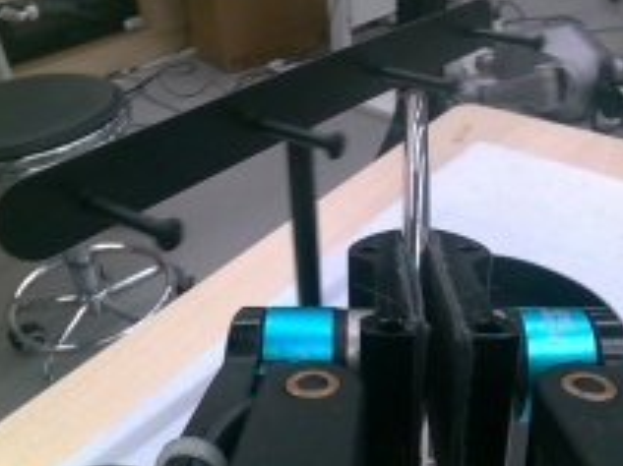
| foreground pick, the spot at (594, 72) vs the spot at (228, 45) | the spot at (594, 72) |
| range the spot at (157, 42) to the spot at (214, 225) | 1.28 meters |
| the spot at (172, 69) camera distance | 2.62 meters |
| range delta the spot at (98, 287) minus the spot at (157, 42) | -1.39 meters |
